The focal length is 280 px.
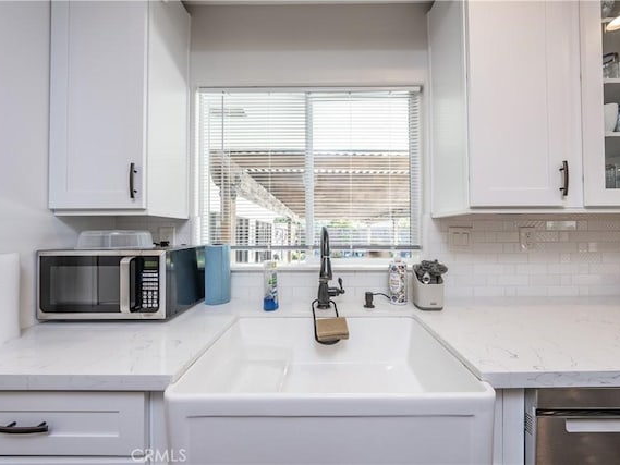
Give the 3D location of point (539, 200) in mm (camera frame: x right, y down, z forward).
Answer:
(955, -131, 1137)

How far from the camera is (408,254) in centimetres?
157

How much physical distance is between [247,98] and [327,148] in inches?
21.2

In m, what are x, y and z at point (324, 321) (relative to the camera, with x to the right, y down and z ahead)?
(0.06, 0.38, 1.18)

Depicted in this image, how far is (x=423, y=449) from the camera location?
2.19 ft

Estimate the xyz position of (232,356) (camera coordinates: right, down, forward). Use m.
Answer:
(-0.30, 0.48, 1.09)

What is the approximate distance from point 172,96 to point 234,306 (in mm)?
1069

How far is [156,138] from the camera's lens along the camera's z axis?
1.25 m

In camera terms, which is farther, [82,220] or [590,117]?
[82,220]

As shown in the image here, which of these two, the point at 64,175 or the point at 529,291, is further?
the point at 529,291

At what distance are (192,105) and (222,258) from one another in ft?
2.87

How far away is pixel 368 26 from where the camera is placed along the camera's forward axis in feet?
5.03

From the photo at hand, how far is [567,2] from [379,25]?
32.0 inches

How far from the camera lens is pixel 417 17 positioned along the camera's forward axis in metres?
1.51

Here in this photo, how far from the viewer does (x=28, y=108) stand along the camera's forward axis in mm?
1114

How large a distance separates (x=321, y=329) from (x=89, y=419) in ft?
2.43

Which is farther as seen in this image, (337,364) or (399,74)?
(399,74)

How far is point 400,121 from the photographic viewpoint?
1579 millimetres

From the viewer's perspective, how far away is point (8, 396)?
745 mm

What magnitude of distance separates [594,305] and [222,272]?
1807 millimetres

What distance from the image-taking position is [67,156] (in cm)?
118
